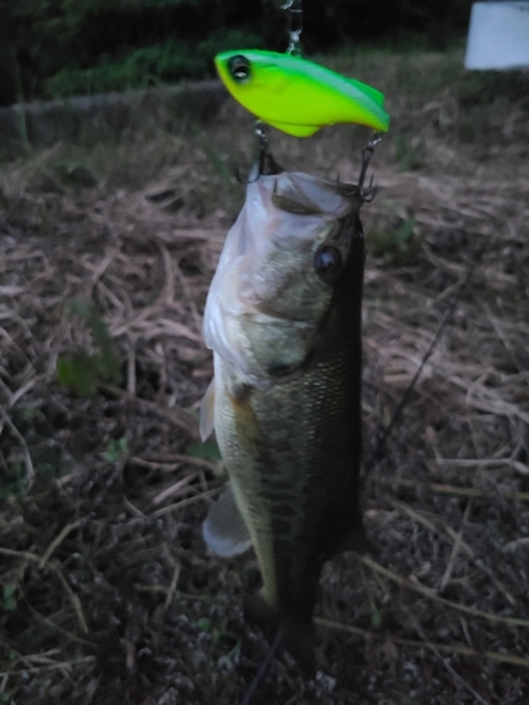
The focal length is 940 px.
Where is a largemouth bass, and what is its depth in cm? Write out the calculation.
Position in the image: (289, 392)
Opposite edges: (289, 650), (294, 172)
Apparent size = sqrt((294 - 289)**2 + (650 - 172)**2) = 478 px
True size ~ 21.6 cm
Depth = focal length * true size / apparent size = 940 * 21.6 / 478 = 42.5 cm
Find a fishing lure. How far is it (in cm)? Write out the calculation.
Position in the image: (298, 92)
Opposite edges: (217, 69), (388, 117)
Apparent size = sqrt((388 - 217)**2 + (117 - 69)**2) = 178 px
True size ~ 6.6 cm
Depth = focal length * true size / apparent size = 940 * 6.6 / 178 = 34.9 cm
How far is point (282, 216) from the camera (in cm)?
39.9
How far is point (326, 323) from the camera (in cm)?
41.5
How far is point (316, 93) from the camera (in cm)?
34.9
